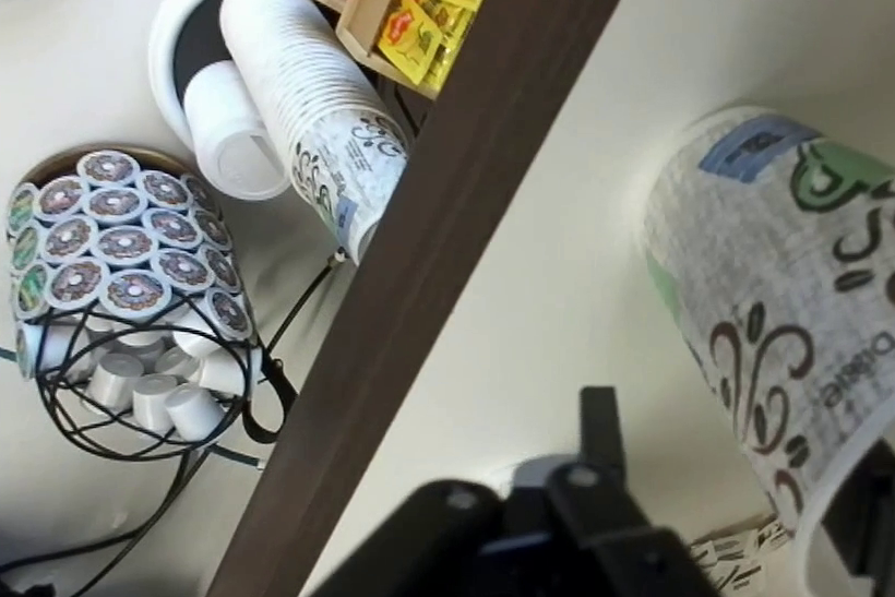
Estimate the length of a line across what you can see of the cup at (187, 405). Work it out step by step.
True size ≈ 5.0 cm
Edges: (174, 390), (211, 433)
Size in pixels = √((211 - 174)² + (433 - 390)²) = 57 px
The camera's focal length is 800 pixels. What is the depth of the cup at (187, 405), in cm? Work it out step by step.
Depth = focal length × true size / size in pixels = 800 × 5.0 / 57 = 70.2 cm
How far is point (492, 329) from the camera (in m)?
0.232
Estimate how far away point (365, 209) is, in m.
0.506
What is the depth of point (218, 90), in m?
0.723
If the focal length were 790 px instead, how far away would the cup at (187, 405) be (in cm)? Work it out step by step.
Depth = focal length × true size / size in pixels = 790 × 5.0 / 57 = 69.3 cm
